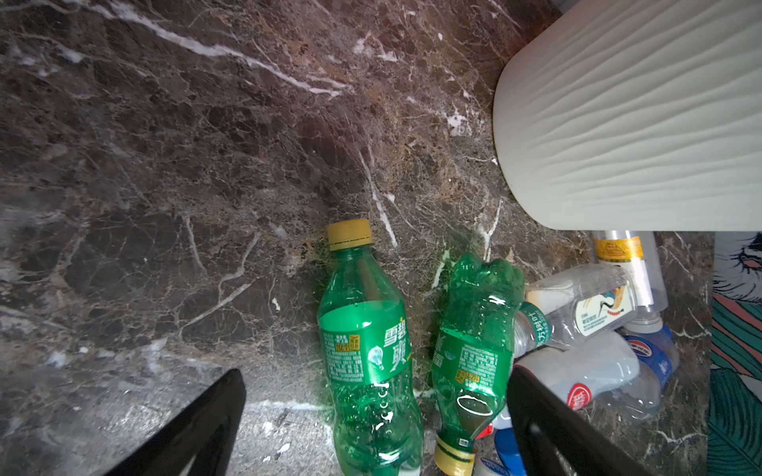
**Question:** If the green bottle @ (361, 311) were nudged slightly to the left in the image, would the gap between it and the yellow label @ (615, 250) in the photo shrink?
**Answer:** No.

**Question:** Knock the green bottle @ (361, 311) into the blue label @ (652, 356): which way does the blue label @ (652, 356) go on camera, right or left?
**Answer:** Right.

**Question:** Relative to the green bottle @ (361, 311), does the yellow label @ (615, 250) belong to the foreground or the background of the shot?
**Answer:** The background.

**Question:** Adding atmospheric haze in post, where far objects fade toward gray, which of the blue label @ (652, 356) or the green bottle @ (361, 311) would keep more of its original color?
**Answer:** The green bottle.

